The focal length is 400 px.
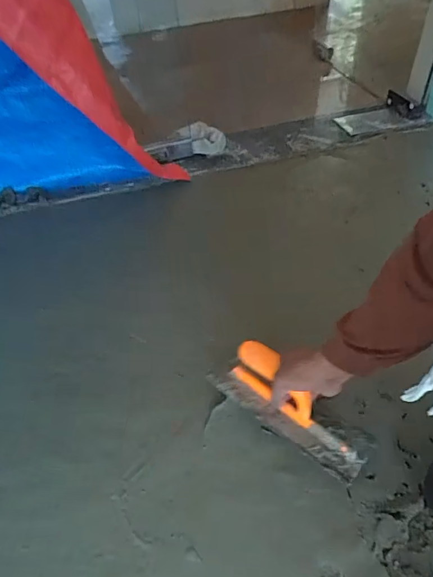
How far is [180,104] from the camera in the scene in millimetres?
1833

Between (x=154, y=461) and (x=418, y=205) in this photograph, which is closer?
(x=154, y=461)

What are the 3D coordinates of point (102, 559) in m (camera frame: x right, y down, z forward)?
(-0.157, 0.372, 0.555)

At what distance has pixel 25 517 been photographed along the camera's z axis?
1.982ft

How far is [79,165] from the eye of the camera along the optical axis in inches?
48.22

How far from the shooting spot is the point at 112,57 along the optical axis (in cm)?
210.8

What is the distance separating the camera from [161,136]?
134.5cm

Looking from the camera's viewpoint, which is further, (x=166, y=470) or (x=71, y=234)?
(x=71, y=234)

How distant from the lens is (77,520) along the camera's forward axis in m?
0.594

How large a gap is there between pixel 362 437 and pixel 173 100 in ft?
5.321

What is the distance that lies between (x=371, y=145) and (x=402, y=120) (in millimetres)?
194

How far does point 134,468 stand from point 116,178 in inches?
36.03

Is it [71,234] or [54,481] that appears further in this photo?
[71,234]

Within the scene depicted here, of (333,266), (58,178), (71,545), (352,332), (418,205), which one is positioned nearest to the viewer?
(352,332)

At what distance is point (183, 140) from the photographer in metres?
1.252

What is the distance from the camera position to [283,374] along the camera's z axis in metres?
0.584

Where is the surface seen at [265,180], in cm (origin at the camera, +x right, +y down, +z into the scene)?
(14.4, -31.7, 118.3)

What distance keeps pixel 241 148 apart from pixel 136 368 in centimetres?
83.5

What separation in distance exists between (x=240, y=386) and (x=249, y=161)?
31.84 inches

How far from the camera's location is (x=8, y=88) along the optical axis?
1.025 metres

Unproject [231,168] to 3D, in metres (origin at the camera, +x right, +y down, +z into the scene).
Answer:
(0.047, -0.366, 1.235)

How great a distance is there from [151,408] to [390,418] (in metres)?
0.402

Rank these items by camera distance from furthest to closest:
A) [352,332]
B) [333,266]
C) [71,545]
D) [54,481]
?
[333,266] → [54,481] → [71,545] → [352,332]
